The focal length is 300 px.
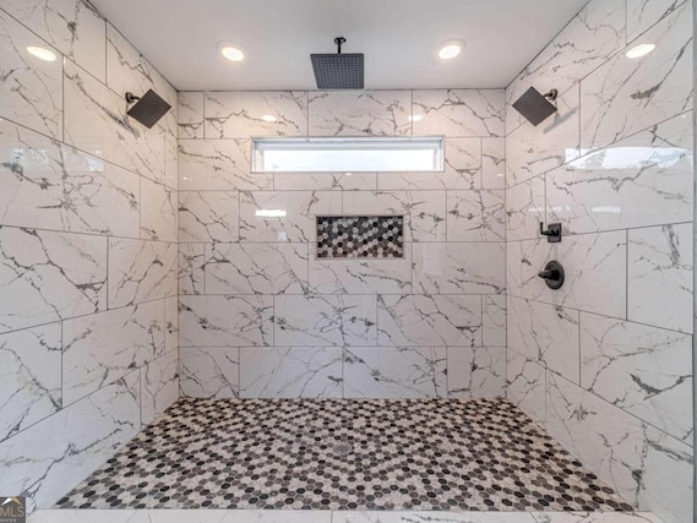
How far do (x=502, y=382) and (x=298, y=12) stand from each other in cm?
260

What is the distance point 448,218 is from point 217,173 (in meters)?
1.71

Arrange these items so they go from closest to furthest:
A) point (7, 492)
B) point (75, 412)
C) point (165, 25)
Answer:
point (7, 492)
point (75, 412)
point (165, 25)

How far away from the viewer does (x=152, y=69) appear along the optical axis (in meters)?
1.87

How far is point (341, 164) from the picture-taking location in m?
2.21

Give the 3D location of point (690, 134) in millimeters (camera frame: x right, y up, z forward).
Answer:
(1158, 433, 1059)

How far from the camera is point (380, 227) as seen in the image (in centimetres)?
224

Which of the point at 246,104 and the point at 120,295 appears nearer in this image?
the point at 120,295

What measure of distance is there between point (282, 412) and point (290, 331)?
0.53m

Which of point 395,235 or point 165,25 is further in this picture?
point 395,235

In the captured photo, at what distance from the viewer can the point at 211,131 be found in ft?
7.06

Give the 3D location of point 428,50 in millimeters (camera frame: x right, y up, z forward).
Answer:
(460, 1231, 1768)

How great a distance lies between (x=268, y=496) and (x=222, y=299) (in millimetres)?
1292

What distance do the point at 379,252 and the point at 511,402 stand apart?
54.2 inches

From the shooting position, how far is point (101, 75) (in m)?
1.47

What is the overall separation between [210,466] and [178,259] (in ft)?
4.45

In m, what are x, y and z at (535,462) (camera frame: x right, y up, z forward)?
(0.92, -0.99, 1.51)

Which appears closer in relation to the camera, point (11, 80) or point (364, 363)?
point (11, 80)

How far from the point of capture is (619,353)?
1312 millimetres

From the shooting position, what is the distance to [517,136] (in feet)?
6.75

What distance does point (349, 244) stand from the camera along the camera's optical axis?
223 cm

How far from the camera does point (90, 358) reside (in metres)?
1.37

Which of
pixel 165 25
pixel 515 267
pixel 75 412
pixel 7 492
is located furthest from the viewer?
pixel 515 267
